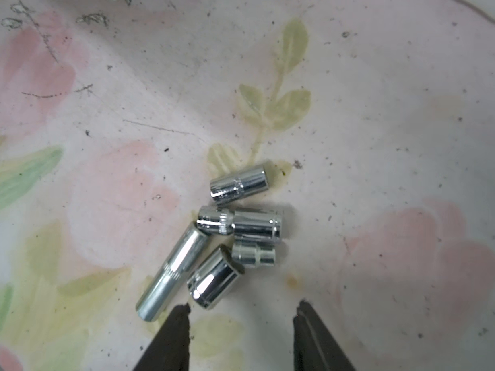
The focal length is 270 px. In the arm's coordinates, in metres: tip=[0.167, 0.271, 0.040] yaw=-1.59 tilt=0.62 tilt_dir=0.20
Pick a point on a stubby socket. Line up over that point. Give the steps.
Stubby socket: at (214, 283)
Going straight down, the gripper lands at: (250, 293)
Offset right in the picture ≈ -0.013 m
Offset up in the picture ≈ 0.008 m
Picture right, in the arm's axes = (cos(yaw), sin(yaw)) = (cos(-1.59), sin(-1.59)) = (-0.019, -1.000)
Picture up, in the arm's axes = (-sin(yaw), cos(yaw)) = (1.000, -0.019)
Move = offset right × picture right + offset up × picture up = -0.013 × (-0.019, -1.000) + 0.008 × (1.000, -0.019) = (0.008, 0.013) m
New position = tip + move = (0.167, 0.271) + (0.008, 0.013) = (0.175, 0.284) m
Distance to move = √(0.008² + 0.013²) = 0.015 m
Lined up before moving (within 0.02 m)? 0.015 < 0.02, so yes
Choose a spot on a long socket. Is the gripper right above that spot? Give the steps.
Long socket: at (170, 274)
Going straight down, the gripper lands at: (250, 293)
Offset right in the picture ≈ -0.034 m
Offset up in the picture ≈ 0.009 m
Picture right, in the arm's axes = (cos(yaw), sin(yaw)) = (cos(-1.59), sin(-1.59)) = (-0.019, -1.000)
Picture up, in the arm's axes = (-sin(yaw), cos(yaw)) = (1.000, -0.019)
Move = offset right × picture right + offset up × picture up = -0.034 × (-0.019, -1.000) + 0.009 × (1.000, -0.019) = (0.010, 0.034) m
New position = tip + move = (0.167, 0.271) + (0.010, 0.034) = (0.177, 0.305) m
Distance to move = √(0.010² + 0.034²) = 0.035 m
Lined up (within 0.02 m)? 0.035 ≥ 0.02, so no
